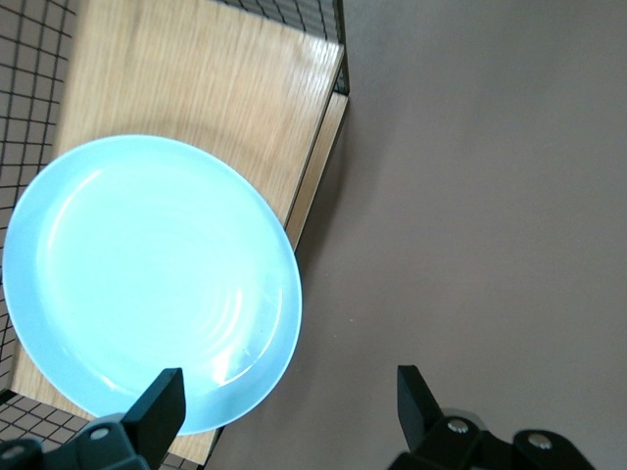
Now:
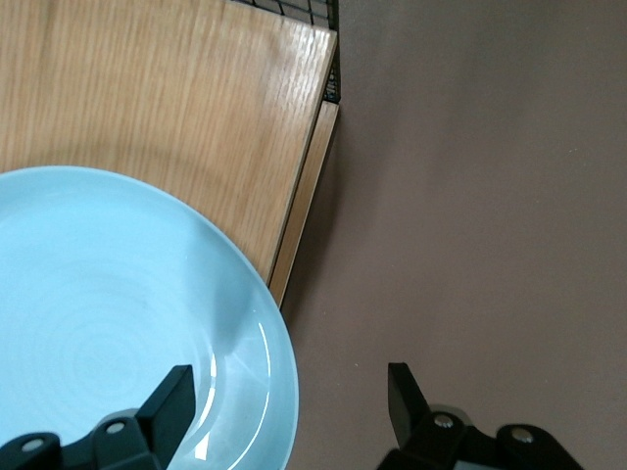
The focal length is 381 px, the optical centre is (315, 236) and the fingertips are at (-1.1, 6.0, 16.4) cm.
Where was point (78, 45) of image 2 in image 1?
[154, 47]
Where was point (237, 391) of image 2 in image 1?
[256, 310]
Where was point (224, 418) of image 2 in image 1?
[245, 331]
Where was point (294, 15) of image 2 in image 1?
[313, 31]
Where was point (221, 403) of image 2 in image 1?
[244, 319]
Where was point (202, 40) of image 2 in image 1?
[244, 47]
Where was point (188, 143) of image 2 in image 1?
[230, 123]
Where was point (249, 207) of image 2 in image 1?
[272, 172]
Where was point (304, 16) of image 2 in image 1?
[320, 32]
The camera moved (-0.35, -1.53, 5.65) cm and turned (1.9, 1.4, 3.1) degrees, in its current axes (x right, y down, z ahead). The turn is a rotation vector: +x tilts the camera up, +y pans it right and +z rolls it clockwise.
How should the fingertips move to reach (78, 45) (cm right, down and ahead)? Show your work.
Match in image 1: (154, 47)
Lens distortion: small
Without the rotation = (154, 47) rotated by (-1.9, -1.4, -3.1) degrees = (136, 70)
Parallax in x = 136 − 78 = 58 px
Pixels from centre = 136 − 315 = -179 px
Depth = (focal length × move right − pixels from centre × move ahead) ÷ parallax = (381 × (-0.35) − (-179) × 5.65) ÷ 58 = (-133.35 − (-1011.35)) ÷ 58 = 878 ÷ 58 = 15.1 cm
Right of the camera ≈ -9.5 cm
Down from the camera ≈ -7.7 cm
From the fingertips = (right, down, depth) − fingertips = (-9.5, -7.7, 15.1) − (-1.1, 6.0, 16.4) = (-8.4, -13.7, -1.3) cm
Between the fingers? no
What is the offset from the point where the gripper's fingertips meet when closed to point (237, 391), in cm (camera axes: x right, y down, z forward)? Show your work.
Match in image 1: (256, 310)
Lens distortion: small
Without the rotation = (256, 310) rotated by (-1.9, -1.4, -3.1) degrees = (250, 327)
Parallax in y = 327 − 391 = -64 px
Pixels from centre = 327 − 236 = 91 px
Depth = (focal length × move down − pixels from centre × move ahead) ÷ parallax = (381 × (-1.53) − 91 × 5.65) ÷ (-64) = (-582.93 − 514.15) ÷ (-64) = -1097.08 ÷ (-64) = 17.1 cm
Right of the camera = (x − centre x) × depth ÷ focal length = (237 − 315) × 17.1 ÷ 381 = -3.5 cm
Down from the camera = (y − centre y) × depth ÷ focal length = (391 − 236) × 17.1 ÷ 381 = 7.0 cm
From the fingertips = (right, down, depth) − fingertips = (-3.5, 7.0, 17.1) − (-1.1, 6.0, 16.4) = (-2.4, 1.0, 0.7) cm
Between the fingers? maybe
